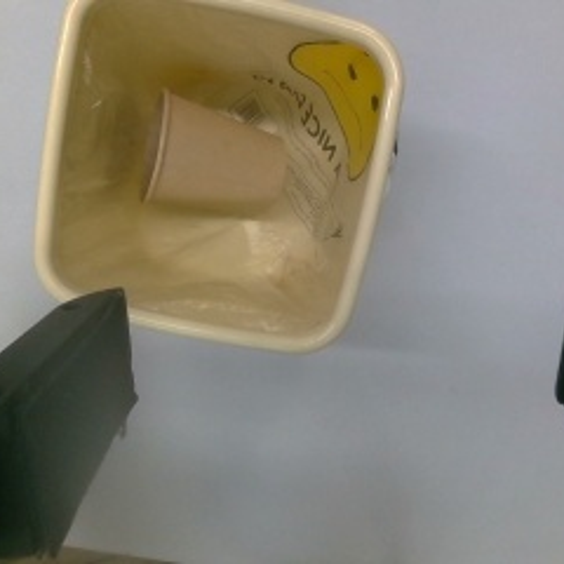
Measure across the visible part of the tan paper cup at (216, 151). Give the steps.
Physical span ≈ 6.3 cm
Edges: (207, 209), (223, 116)
Apparent span = sqrt((223 - 207)^2 + (209 - 116)^2) = 94 px
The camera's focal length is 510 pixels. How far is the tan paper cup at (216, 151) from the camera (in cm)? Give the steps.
Depth = focal length * physical span / apparent span = 510 * 6.3 / 94 = 34.2 cm
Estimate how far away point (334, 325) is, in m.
0.244
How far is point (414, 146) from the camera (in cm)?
37.2
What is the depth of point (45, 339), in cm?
7.4
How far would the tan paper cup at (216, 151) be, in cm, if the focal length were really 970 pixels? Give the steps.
Depth = focal length * physical span / apparent span = 970 * 6.3 / 94 = 65.0 cm
